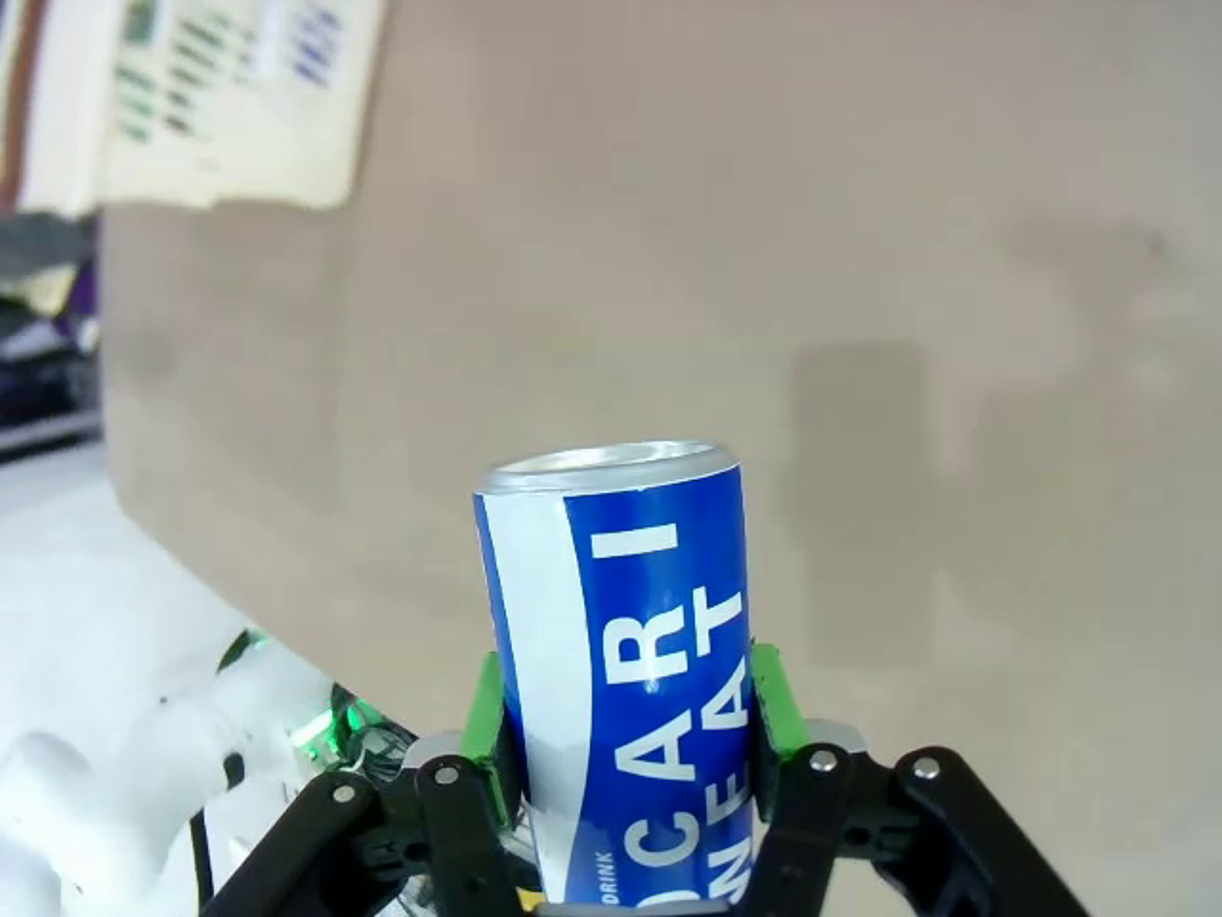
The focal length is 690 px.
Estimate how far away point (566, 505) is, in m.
0.100
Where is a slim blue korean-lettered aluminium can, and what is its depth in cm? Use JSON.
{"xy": [613, 543], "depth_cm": 10.0}
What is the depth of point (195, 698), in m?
0.599
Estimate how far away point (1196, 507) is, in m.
0.205
